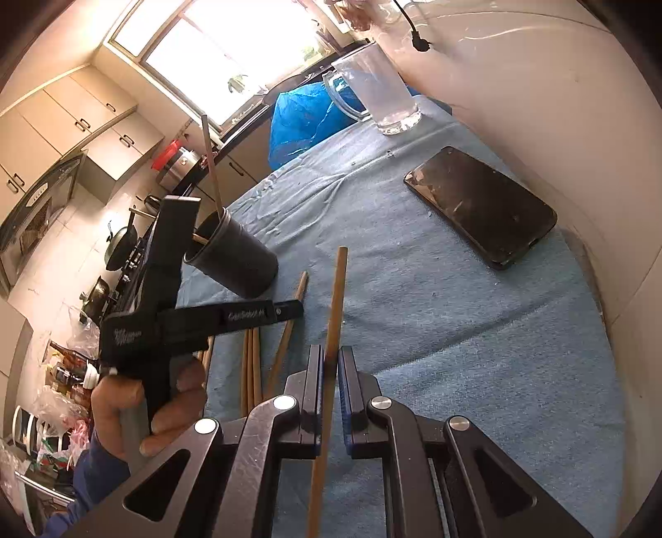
Prompt: Next, the distance between pixel (x=366, y=248) and the phone seen at (x=480, y=207).
[a] 10.0 inches
[b] 21.3 inches
[c] 2.2 inches
[d] 4.7 inches
Response: d

Prompt: I need to know: is the phone seen at (x=480, y=207) over 14 inches from the camera?
[a] No
[b] Yes
Response: a

Prompt: Which is further into the scene, pixel (x=226, y=94) or pixel (x=169, y=236)?
[a] pixel (x=169, y=236)
[b] pixel (x=226, y=94)
Response: b

Prompt: Which is farther from the spot the photo was taken from, pixel (x=366, y=248) or pixel (x=270, y=286)?
[a] pixel (x=270, y=286)
[b] pixel (x=366, y=248)
Response: a

Prompt: Estimate depth: pixel (x=229, y=207).
[a] 53.2 inches
[b] 24.6 inches
Response: b

Prompt: distance from camera to pixel (x=407, y=249)?
[a] 27.5 inches
[b] 15.4 inches
[c] 49.2 inches
[d] 8.6 inches
Response: d

Prompt: How far from pixel (x=407, y=249) is pixel (x=226, y=94)?
[a] 39.8 inches
[b] 405.6 inches
[c] 86.3 inches
[d] 187.1 inches
Response: c

